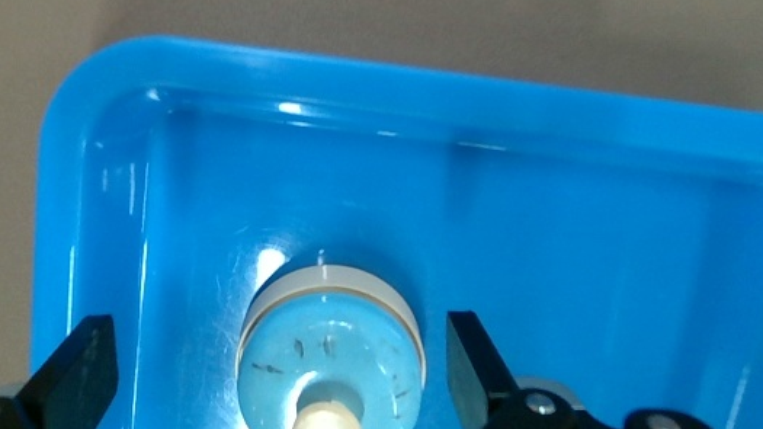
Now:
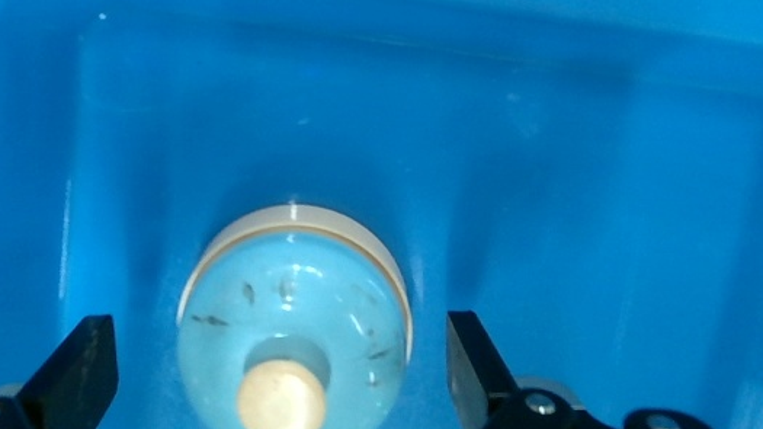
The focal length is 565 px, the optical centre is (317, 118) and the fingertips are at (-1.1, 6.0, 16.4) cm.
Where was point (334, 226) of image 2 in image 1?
[359, 283]
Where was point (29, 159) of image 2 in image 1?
[116, 232]
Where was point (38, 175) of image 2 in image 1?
[122, 243]
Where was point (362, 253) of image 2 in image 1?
[383, 307]
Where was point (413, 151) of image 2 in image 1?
[422, 220]
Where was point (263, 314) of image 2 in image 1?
[310, 364]
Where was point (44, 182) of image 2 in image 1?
[126, 248]
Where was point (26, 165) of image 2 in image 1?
[114, 237]
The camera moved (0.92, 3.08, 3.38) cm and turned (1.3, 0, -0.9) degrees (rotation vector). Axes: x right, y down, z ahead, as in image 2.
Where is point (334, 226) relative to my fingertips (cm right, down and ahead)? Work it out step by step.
Match in image 1: (359, 283)
Lens distortion: small
Corrected for the turn = (359, 283) rotated by (-1.3, 0, 0.9) degrees = (357, 298)
Disparity in y = 298 - 226 = 72 px
Pixels from centre = 298 - 118 = 180 px
Depth = (focal length * move down - pixels from centre * move ahead) / disparity = (565 * 3.08 - 180 * 3.38) / 72 = (1740.2 - 608.4) / 72 = 1131.8 / 72 = 15.7 cm
Right of the camera = (x - centre x) * depth / focal length = (334 - 317) * 15.7 / 565 = 0.5 cm
Down from the camera = (y - centre y) * depth / focal length = (226 - 118) * 15.7 / 565 = 3.0 cm
Offset = (right, down, depth) - fingertips = (0.5, 3.0, 15.7) - (-1.1, 6.0, 16.4) = (1.6, -3.0, -0.7) cm
Would the fingertips close on that exact spot? no
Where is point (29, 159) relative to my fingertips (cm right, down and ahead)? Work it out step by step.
Match in image 1: (116, 232)
Lens distortion: small
Corrected for the turn = (116, 232) rotated by (-1.3, 0, 0.9) degrees = (113, 242)
Disparity in x = 113 - 29 = 84 px
Pixels from centre = 113 - 317 = -204 px
Depth = (focal length * move right - pixels from centre * move ahead) / disparity = (565 * 0.92 - (-204) * 3.38) / 84 = (519.8 - (-689.52)) / 84 = 1209.32 / 84 = 14.4 cm
Right of the camera = (x - centre x) * depth / focal length = (29 - 317) * 14.4 / 565 = -7.3 cm
Down from the camera = (y - centre y) * depth / focal length = (159 - 118) * 14.4 / 565 = 1.0 cm
Offset = (right, down, depth) - fingertips = (-7.3, 1.0, 14.4) - (-1.1, 6.0, 16.4) = (-6.2, -5.0, -2.0) cm
Would the fingertips close on that exact spot? no
